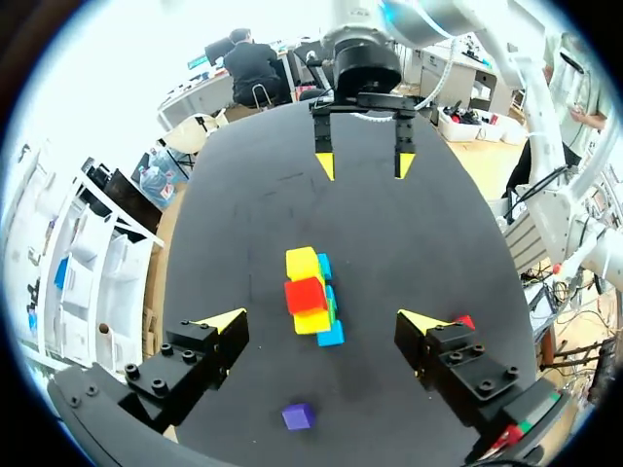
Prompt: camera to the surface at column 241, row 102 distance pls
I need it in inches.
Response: Roughly 57.9 in.

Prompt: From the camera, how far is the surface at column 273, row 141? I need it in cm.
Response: Roughly 48.5 cm.

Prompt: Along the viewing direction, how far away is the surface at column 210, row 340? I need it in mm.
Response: Roughly 66 mm.

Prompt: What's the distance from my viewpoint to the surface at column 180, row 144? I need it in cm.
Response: Roughly 120.4 cm.

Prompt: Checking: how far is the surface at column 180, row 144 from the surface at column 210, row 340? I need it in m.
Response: Roughly 1.731 m.

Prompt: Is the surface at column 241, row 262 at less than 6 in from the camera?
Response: No.

